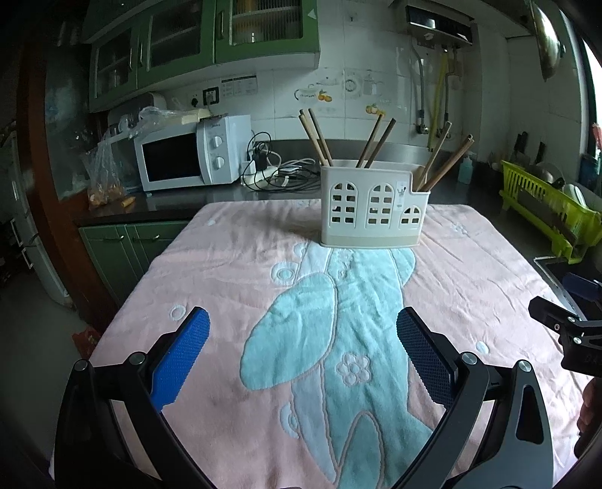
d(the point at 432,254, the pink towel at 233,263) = 35 cm
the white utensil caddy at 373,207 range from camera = 37 cm
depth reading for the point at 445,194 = 73 cm
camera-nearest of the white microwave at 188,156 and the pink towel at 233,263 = the pink towel
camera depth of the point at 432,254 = 38 cm
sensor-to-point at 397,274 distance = 34 cm
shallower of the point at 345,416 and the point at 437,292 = the point at 345,416
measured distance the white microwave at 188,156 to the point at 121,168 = 45 cm
